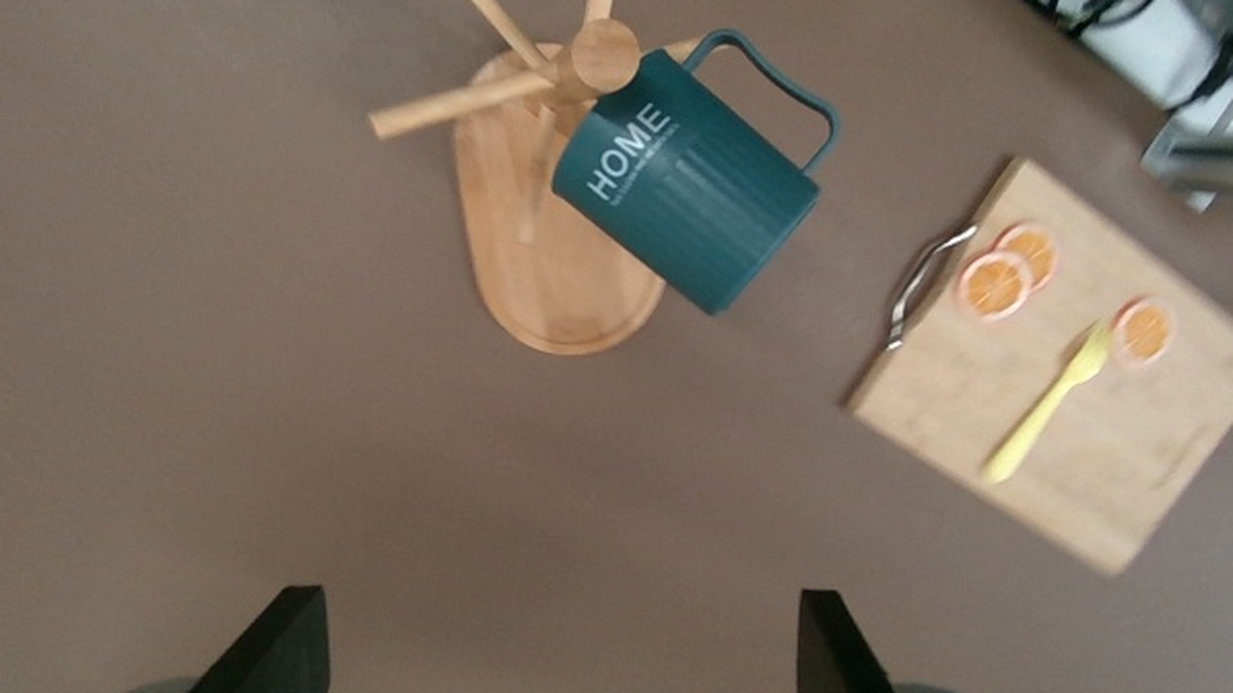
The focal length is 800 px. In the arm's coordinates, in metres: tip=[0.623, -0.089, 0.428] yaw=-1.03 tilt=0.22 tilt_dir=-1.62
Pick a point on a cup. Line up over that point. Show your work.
Cup: pixel (687, 184)
Spot straight below the gripper: (488, 302)
Offset right in the image ≈ 0.076 m
Offset up in the image ≈ 0.086 m
Image right, in the arm's axes = (cos(yaw), sin(yaw)) = (cos(-1.03), sin(-1.03)) = (0.515, -0.857)
Image up, in the arm's axes = (-sin(yaw), cos(yaw)) = (0.857, 0.515)
Move = offset right · image right + offset up · image up = 0.076 · (0.515, -0.857) + 0.086 · (0.857, 0.515) = (0.113, -0.021) m
New position = tip + move = (0.623, -0.089) + (0.113, -0.021) = (0.736, -0.110) m
Distance to move = √(0.113² + (-0.021)²) = 0.115 m
Already lined up (within 0.02 m)? 0.115 ≥ 0.02, so no
